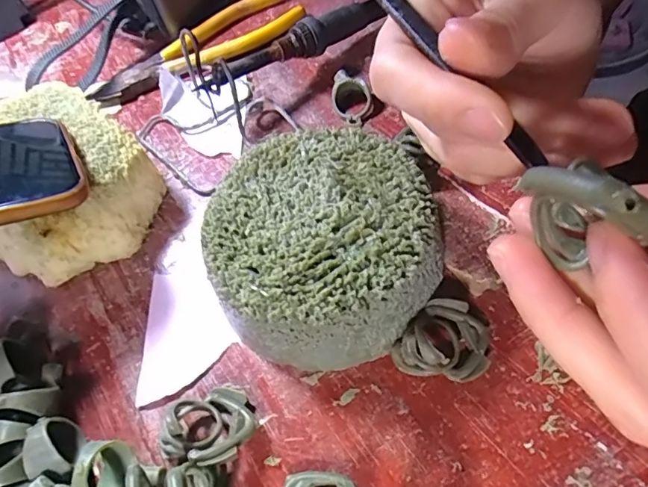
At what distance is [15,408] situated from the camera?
19.8cm

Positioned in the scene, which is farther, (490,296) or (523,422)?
(490,296)

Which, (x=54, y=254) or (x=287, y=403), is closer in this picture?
(x=287, y=403)

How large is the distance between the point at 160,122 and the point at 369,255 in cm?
19.5

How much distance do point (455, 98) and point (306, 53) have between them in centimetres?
19.4

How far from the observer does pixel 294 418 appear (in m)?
0.203

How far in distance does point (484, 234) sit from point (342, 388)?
0.101 m

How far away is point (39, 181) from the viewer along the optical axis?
216 millimetres

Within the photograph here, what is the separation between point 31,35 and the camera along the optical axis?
15.21 inches

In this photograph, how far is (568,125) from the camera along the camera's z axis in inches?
5.00

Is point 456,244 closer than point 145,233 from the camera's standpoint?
Yes

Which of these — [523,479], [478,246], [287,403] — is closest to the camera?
[523,479]

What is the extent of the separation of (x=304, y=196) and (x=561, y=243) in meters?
0.113

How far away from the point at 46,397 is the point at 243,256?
106 millimetres

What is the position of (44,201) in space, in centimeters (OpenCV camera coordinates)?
(-12.0, -1.8, 20.5)

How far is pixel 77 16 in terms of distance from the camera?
393 millimetres

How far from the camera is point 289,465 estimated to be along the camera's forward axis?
0.633ft

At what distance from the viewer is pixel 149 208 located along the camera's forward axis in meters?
0.263

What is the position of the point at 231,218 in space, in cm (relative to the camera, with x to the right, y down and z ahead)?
(-4.0, -1.1, 20.6)

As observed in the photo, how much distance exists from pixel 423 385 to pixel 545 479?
5.4cm

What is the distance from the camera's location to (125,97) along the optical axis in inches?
12.77

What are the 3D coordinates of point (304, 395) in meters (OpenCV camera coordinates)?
(-0.008, 0.066, 0.207)

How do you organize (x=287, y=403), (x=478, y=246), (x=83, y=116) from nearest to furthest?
(x=287, y=403) < (x=478, y=246) < (x=83, y=116)
